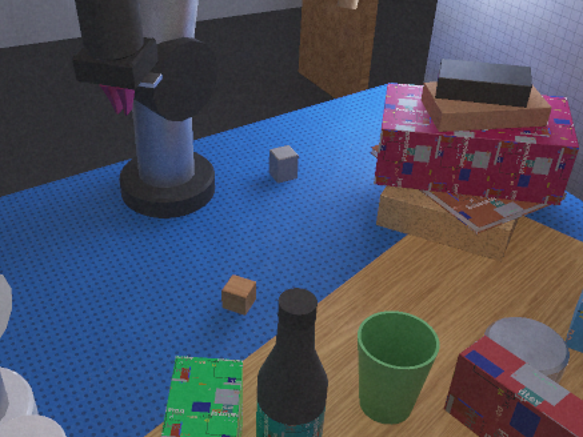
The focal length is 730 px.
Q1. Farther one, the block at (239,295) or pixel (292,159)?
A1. Depth comparison of the block at (239,295) and pixel (292,159): the farther is pixel (292,159).

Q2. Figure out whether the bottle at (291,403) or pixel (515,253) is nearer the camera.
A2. Of the bottle at (291,403) and pixel (515,253), the one nearer the lens is the bottle at (291,403).

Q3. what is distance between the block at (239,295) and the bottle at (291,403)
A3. The distance of the block at (239,295) from the bottle at (291,403) is about 27.3 centimetres.

